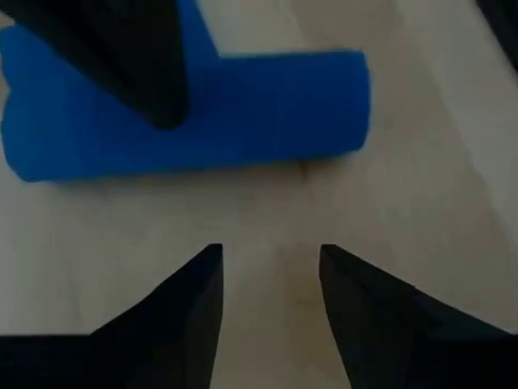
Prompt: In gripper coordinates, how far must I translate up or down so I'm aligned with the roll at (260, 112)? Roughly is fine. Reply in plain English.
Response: For the arm to point straight at the roll at (260, 112), its up/down shift in the end effector's frame is 4 cm up.

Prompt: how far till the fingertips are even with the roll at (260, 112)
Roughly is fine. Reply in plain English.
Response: The forward offset of the roll at (260, 112) from the gripper's fingertips along the gripper's pointing direction is 4 cm.

